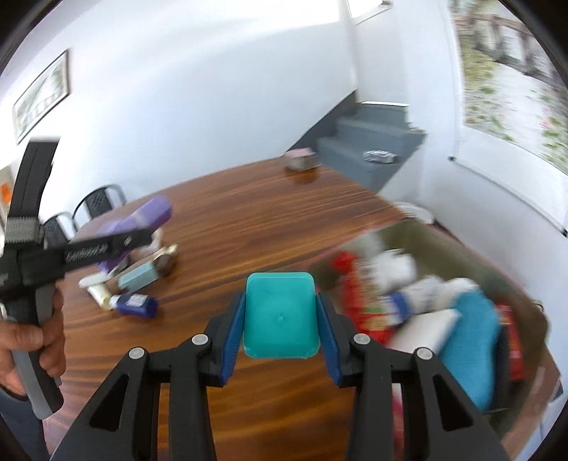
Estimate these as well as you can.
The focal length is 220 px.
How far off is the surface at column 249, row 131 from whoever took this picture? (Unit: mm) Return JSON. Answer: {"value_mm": 1688}
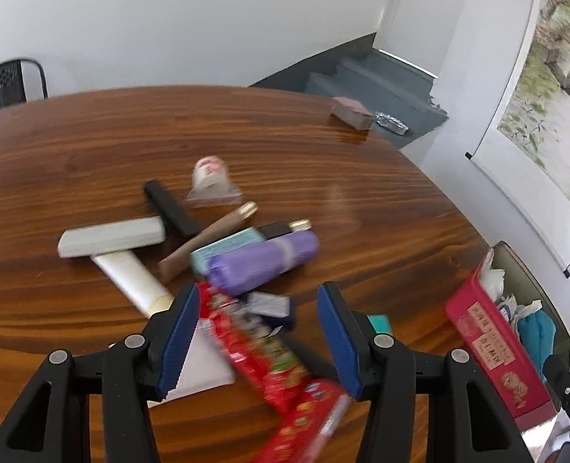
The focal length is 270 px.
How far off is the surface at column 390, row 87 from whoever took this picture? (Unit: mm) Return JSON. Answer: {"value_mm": 1418}
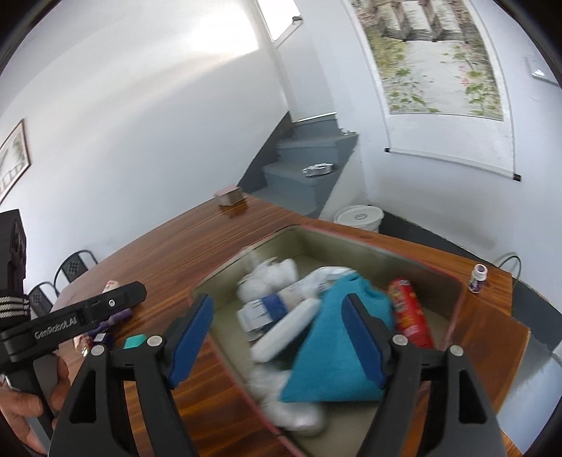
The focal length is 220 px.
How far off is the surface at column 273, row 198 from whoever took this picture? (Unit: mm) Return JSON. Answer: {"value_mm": 1792}
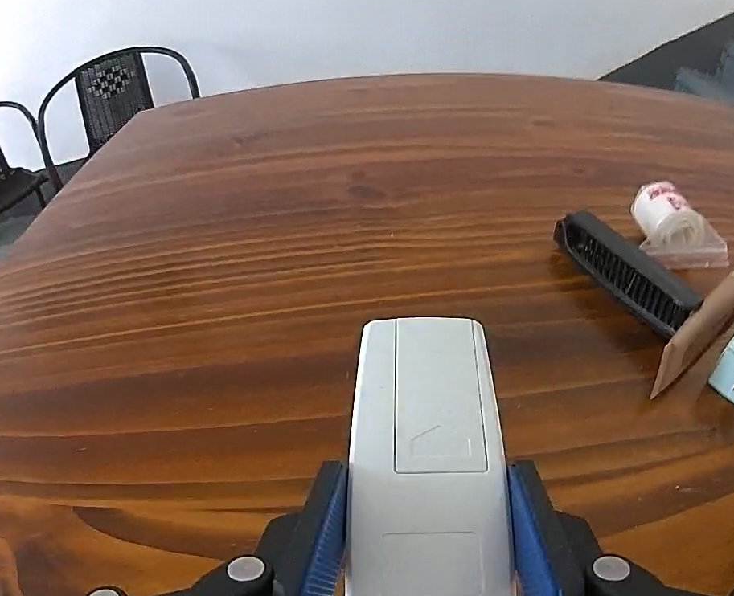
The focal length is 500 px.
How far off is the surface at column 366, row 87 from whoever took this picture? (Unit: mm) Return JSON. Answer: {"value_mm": 574}
